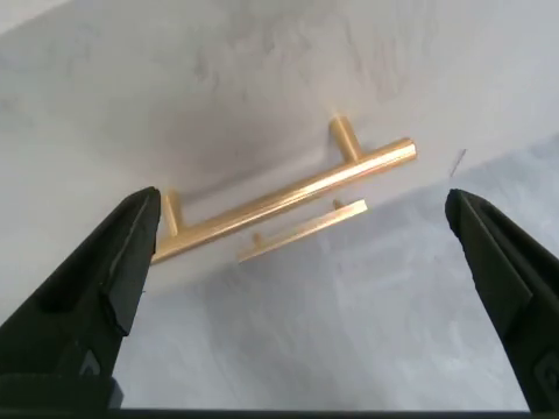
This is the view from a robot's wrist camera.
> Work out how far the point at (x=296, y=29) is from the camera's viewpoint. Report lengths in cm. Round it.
18 centimeters
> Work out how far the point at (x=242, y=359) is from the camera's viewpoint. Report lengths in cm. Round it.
64 centimeters
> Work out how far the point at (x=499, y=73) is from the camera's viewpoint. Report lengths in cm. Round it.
29 centimeters
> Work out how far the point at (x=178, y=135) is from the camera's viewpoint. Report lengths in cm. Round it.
22 centimeters
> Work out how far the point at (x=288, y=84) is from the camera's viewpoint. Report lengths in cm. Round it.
22 centimeters
